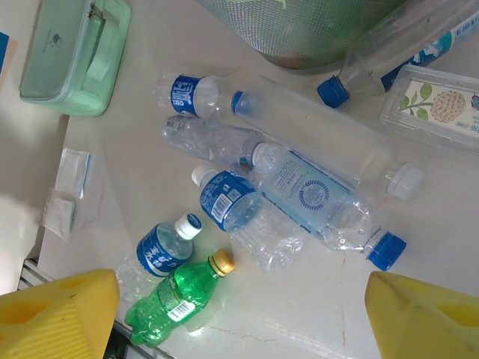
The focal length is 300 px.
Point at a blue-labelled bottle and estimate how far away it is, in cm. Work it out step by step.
Location: (165, 248)
Edge pixels: (141, 240), (171, 270)
Span in pixels = √((171 − 141)² + (270 − 240)²) = 42 px
Physical span ≈ 5.7 cm
Depth = focal length × physical span ÷ span in pixels = 300 × 5.7 ÷ 42 = 40.7 cm
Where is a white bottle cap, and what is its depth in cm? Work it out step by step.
Location: (408, 179)
Edge pixels: (395, 195), (416, 168)
Span in pixels = √((416 − 395)² + (195 − 168)²) = 34 px
Physical span ≈ 2.9 cm
Depth = focal length × physical span ÷ span in pixels = 300 × 2.9 ÷ 34 = 25.6 cm
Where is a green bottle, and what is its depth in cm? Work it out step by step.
Location: (180, 297)
Edge pixels: (131, 338), (229, 253)
Span in pixels = √((229 − 131)² + (338 − 253)²) = 130 px
Physical span ≈ 16.2 cm
Depth = focal length × physical span ÷ span in pixels = 300 × 16.2 ÷ 130 = 37.4 cm
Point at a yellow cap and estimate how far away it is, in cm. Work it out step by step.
Location: (221, 261)
Edge pixels: (215, 253), (230, 271)
Span in pixels = √((230 − 215)² + (271 − 253)²) = 23 px
Physical span ≈ 2.8 cm
Depth = focal length × physical span ÷ span in pixels = 300 × 2.8 ÷ 23 = 36.5 cm
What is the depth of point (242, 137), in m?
0.351
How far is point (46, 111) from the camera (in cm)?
70.2
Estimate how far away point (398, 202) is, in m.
0.285
